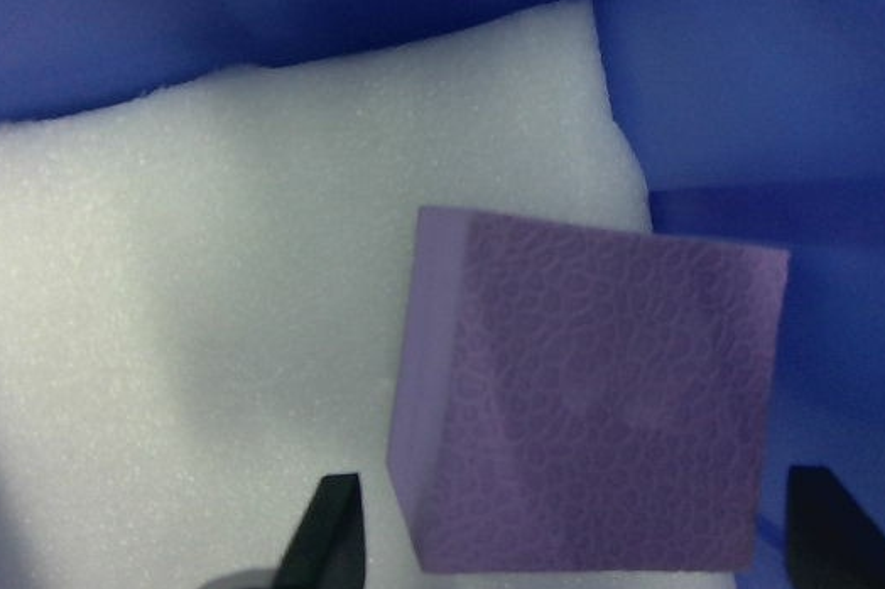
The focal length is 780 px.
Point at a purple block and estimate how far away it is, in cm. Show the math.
Location: (590, 395)
Edge pixels: (562, 571), (604, 229)
Span in pixels = √((604 − 562)² + (571 − 229)²) = 345 px
Real span ≈ 5.9 cm
Distance from the camera = focal length × real span / span in pixels = 780 × 5.9 / 345 = 13.3 cm
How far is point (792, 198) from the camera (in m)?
0.144
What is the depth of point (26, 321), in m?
0.166
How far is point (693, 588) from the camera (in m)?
0.205
